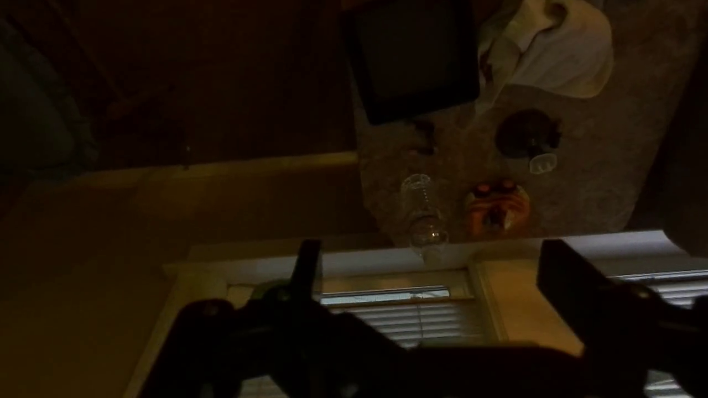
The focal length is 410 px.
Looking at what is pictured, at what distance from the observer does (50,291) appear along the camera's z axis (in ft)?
3.270

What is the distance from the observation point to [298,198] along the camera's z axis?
3.887ft

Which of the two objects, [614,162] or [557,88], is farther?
[614,162]

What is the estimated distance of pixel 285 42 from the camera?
1.123 meters

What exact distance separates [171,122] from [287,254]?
651 millimetres

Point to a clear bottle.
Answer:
[423, 201]

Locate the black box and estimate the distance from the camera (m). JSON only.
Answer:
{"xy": [412, 55], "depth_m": 0.605}

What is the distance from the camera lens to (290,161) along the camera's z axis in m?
1.339

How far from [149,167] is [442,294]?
3.522 ft

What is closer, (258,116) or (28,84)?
(28,84)

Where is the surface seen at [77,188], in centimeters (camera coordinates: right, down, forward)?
(-95.8, -4.6, 139.8)

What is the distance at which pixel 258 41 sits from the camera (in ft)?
3.685

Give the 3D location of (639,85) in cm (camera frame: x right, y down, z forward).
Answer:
(44.7, -18.3, 64.0)

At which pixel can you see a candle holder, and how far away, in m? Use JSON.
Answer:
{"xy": [522, 134], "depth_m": 0.677}

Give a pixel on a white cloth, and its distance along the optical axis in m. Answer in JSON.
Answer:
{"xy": [569, 53], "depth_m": 0.572}

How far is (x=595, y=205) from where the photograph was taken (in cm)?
79.1

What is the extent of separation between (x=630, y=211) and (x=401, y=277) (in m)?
0.491

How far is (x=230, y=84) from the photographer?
47.26 inches

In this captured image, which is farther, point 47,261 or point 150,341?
point 47,261

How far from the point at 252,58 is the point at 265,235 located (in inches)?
19.95

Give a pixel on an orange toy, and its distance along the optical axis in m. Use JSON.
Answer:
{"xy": [498, 211], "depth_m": 0.729}

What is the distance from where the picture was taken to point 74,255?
3.621ft
